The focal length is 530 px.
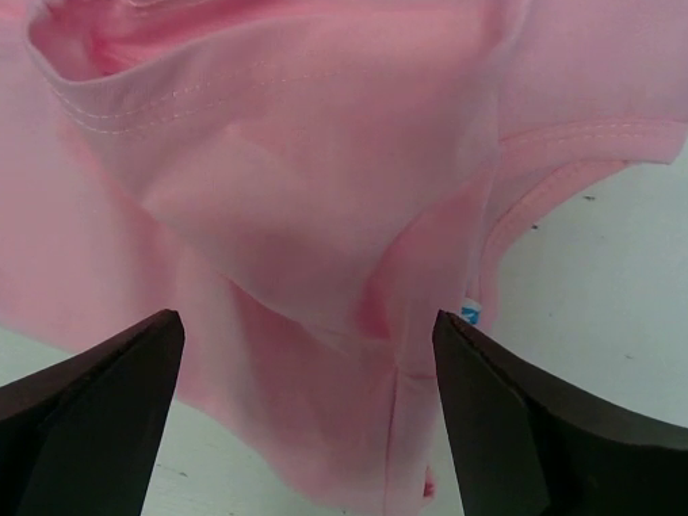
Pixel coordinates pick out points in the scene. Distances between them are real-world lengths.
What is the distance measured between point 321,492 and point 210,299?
0.104m

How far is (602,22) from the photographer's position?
17.2 cm

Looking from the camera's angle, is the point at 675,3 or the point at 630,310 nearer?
the point at 675,3

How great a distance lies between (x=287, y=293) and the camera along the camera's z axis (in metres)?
0.184

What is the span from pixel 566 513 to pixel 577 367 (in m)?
0.169

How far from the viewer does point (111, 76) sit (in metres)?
0.155

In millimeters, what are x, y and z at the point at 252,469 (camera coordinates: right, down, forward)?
(-43, 100, 248)

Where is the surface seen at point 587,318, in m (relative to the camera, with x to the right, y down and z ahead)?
(0.097, 0.024, 0.213)

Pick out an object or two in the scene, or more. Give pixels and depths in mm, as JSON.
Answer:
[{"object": "t-shirt", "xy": [301, 174], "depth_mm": 172}]

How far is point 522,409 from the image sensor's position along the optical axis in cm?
8.3

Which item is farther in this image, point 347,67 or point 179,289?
point 179,289

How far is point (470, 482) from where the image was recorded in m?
0.112

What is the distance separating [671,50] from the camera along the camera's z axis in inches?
6.88

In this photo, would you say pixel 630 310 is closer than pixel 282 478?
Yes

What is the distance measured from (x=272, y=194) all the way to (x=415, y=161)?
47mm

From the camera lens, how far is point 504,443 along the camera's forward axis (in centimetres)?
9.1

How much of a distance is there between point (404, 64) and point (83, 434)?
12.9 cm

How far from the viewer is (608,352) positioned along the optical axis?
0.219m
